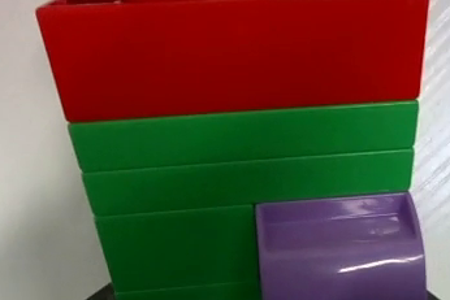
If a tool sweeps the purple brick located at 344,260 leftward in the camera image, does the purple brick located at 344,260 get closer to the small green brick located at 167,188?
yes
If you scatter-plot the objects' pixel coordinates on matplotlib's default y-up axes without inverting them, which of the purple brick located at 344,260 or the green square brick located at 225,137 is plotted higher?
the purple brick
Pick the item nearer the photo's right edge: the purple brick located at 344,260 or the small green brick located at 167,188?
the purple brick
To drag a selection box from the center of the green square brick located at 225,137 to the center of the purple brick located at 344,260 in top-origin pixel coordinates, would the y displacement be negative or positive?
positive
